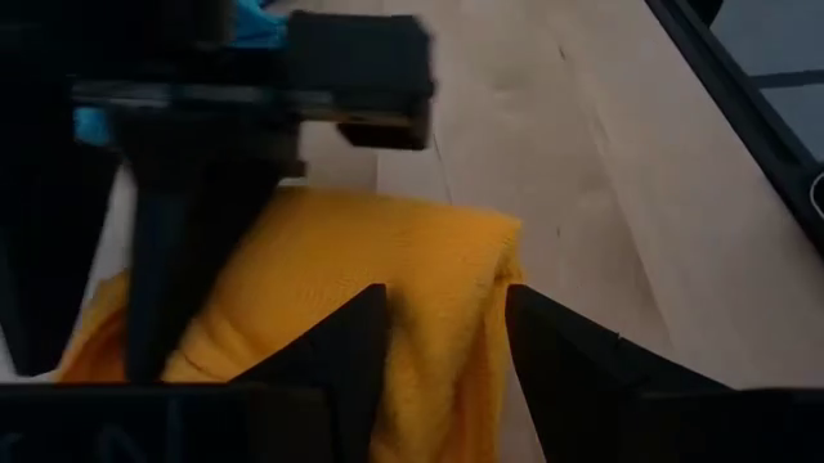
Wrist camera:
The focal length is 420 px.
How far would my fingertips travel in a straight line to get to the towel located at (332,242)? 4.4cm
